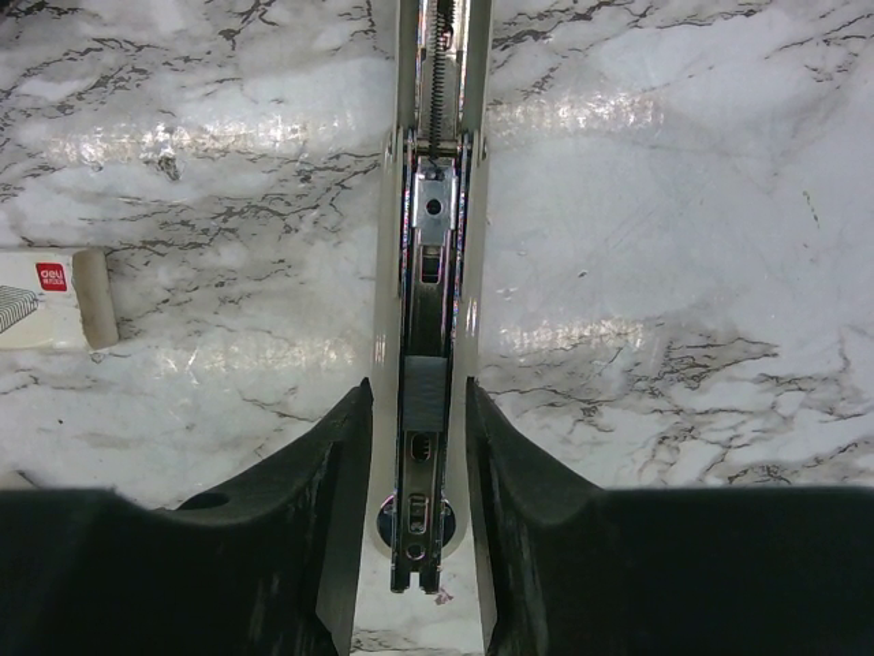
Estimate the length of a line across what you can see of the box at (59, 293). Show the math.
True size ≈ 3.1 cm
Edges: (59, 249), (59, 349)
Size in pixels = 349 - 249 = 100 px
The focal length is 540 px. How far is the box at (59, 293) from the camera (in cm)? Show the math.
Distance = focal length × true size / size in pixels = 540 × 3.1 / 100 = 16.7 cm
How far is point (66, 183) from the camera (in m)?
0.164
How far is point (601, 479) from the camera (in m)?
0.197
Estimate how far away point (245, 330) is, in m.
0.179
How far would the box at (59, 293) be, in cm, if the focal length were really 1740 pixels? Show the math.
Distance = focal length × true size / size in pixels = 1740 × 3.1 / 100 = 53.9 cm
